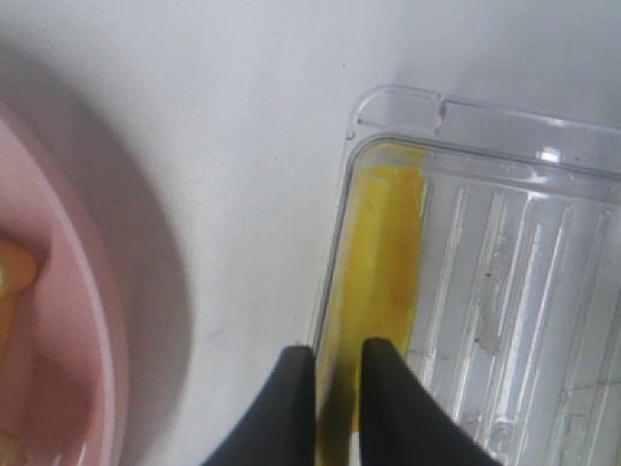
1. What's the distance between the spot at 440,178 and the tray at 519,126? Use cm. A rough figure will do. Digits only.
3
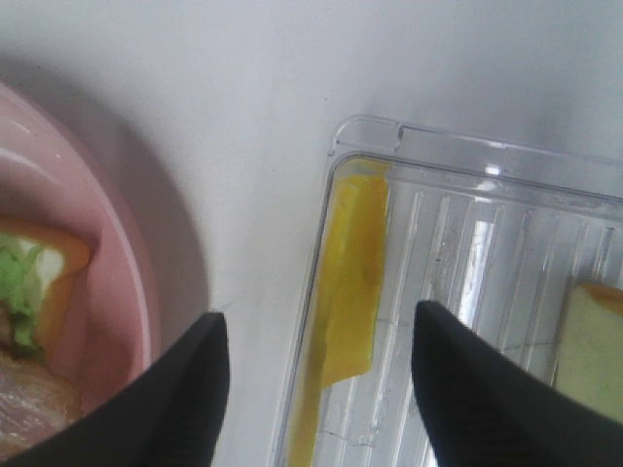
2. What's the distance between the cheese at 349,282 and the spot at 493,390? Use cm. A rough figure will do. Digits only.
10
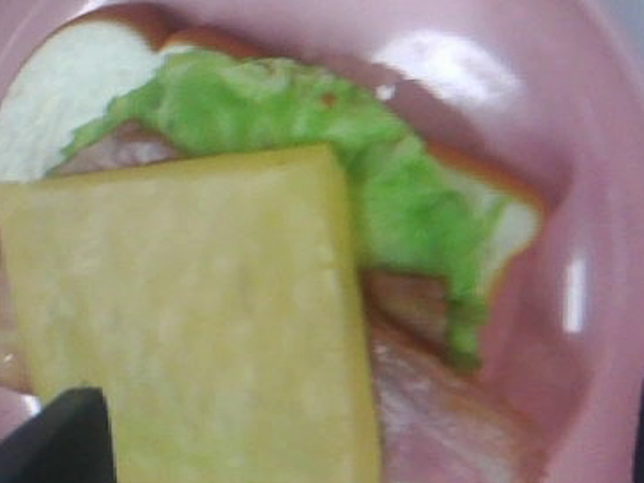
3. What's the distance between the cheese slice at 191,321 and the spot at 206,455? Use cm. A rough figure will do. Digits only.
3
